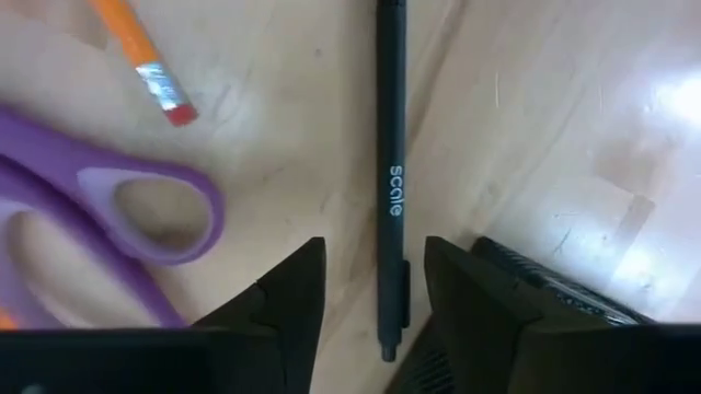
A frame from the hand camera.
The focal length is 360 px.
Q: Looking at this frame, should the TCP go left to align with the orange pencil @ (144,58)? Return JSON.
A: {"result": true}
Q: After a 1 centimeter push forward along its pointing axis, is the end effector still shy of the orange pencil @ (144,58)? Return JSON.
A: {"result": true}
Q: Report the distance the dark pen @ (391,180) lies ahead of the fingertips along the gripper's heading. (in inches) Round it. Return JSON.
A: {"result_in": 1}
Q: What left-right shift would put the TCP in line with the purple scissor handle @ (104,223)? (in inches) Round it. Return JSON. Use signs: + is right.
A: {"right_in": -4}
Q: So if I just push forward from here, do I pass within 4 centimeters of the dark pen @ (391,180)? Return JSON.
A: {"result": true}
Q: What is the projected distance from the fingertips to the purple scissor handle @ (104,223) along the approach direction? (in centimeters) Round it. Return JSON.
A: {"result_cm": 1}
